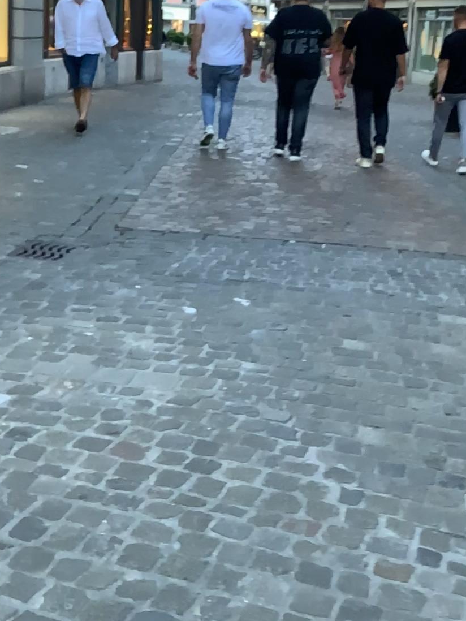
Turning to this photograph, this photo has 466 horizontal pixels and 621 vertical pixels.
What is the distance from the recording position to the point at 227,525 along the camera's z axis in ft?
7.71

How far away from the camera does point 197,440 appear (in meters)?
2.79

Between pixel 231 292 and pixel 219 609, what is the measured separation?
7.81 ft

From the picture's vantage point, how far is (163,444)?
2752mm

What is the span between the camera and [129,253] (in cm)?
485

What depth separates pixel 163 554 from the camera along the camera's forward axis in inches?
87.1

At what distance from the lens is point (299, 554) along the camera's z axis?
224 cm

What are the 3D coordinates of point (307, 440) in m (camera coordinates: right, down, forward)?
(0.23, 0.40, 2.84)

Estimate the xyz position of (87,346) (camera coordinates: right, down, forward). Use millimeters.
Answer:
(-547, 134, 3517)

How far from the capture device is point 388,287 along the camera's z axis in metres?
4.54

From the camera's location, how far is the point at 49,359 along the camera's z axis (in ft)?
11.1

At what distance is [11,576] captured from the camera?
211cm

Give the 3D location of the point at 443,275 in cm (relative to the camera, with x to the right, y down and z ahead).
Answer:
(113, -19, 484)
